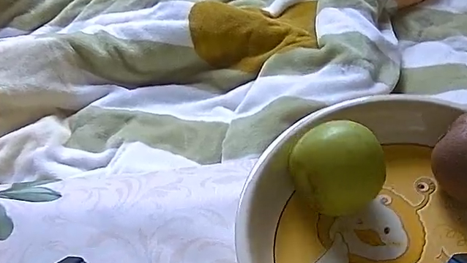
Q1. If I flick the green apple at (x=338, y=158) sideways toward whichever left-or-right border of the image is farthest, does it go right or left?
A1. left

Q2. Hooking the green apple and towing it rightward across the picture would take it which way, toward the centre or away from the centre?
A2. away from the centre

